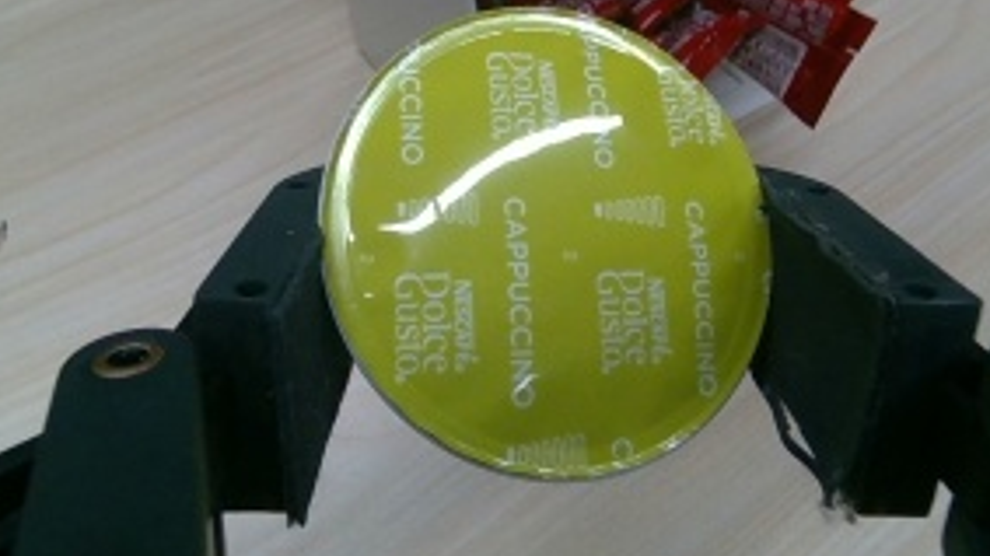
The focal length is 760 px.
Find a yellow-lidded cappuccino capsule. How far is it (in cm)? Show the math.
Position in the image: (543, 260)
Opposite edges: (545, 12), (545, 477)
Size in the image = 477 - 12 = 465 px
True size ≈ 5.2 cm
Distance = focal length * true size / size in the image = 760 * 5.2 / 465 = 8.5 cm
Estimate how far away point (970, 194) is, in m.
0.27
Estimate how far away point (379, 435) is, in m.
0.23
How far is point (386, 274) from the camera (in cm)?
8.1
